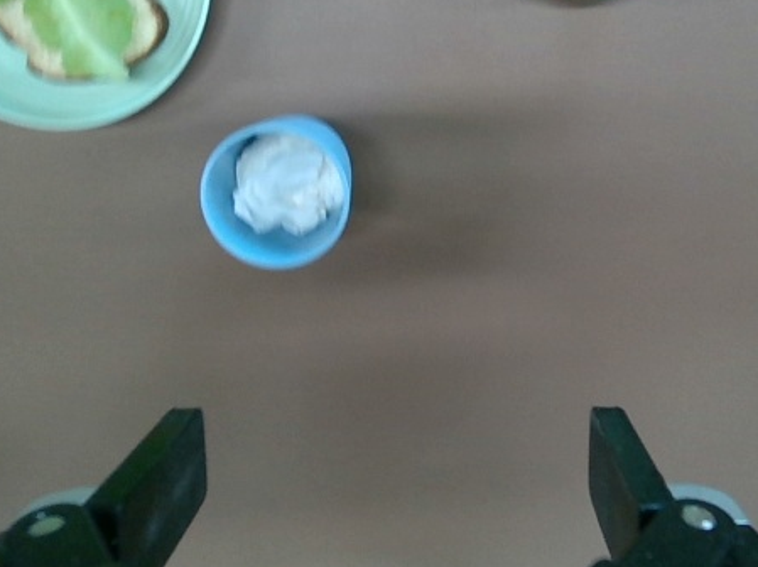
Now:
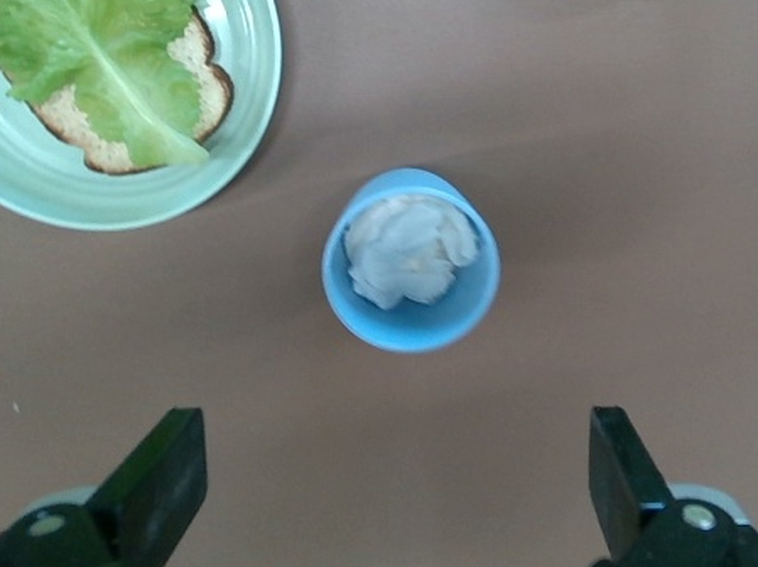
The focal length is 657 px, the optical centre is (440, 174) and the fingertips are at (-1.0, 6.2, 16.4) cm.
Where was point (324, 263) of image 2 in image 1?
[203, 179]
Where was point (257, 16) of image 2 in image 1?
out of view
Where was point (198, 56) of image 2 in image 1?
out of view
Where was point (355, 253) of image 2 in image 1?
[242, 180]
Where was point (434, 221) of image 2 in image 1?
[315, 166]
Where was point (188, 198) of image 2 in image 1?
[109, 110]
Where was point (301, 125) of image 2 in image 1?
[224, 65]
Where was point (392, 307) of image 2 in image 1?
[265, 233]
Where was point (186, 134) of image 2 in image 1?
[115, 55]
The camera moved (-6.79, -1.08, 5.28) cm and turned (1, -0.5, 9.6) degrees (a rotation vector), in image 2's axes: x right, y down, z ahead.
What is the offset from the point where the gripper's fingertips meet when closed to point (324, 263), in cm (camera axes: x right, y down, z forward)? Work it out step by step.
In image 1: (203, 179)
Lens distortion: small
Corrected for the turn = (203, 179) rotated by (-1, 0.5, -9.6) degrees = (214, 229)
Shift in x = 214 - 324 = -110 px
Pixels from centre = 214 - 440 = -226 px
Depth = (focal length · move right - pixels from centre · move ahead) / shift = (657 · (-6.79) - (-226) · 5.28) / (-110) = (-4461.03 - (-1193.28)) / (-110) = -3267.75 / (-110) = 29.7 cm
Right of the camera = (x - centre x) · depth / focal length = (324 - 440) · 29.7 / 657 = -5.2 cm
Down from the camera = (y - centre y) · depth / focal length = (263 - 174) · 29.7 / 657 = 4.0 cm
Offset = (right, down, depth) - fingertips = (-5.2, 4.0, 29.7) - (-1.0, 6.2, 16.4) = (-4.2, -2.2, 13.3) cm
Between the fingers? no
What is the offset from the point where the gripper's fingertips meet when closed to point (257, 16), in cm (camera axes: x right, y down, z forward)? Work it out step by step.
In image 1: out of view, so can't triangulate
Depth ≈ 35.6 cm
Right of the camera = (x - centre x) · depth / focal length = (257 - 440) · 35.6 / 657 = -9.9 cm
Down from the camera = (y - centre y) · depth / focal length = (16 - 174) · 35.6 / 657 = -8.6 cm
Offset = (right, down, depth) - fingertips = (-9.9, -8.6, 35.6) - (-1.0, 6.2, 16.4) = (-8.9, -14.8, 19.2) cm
Between the fingers? no
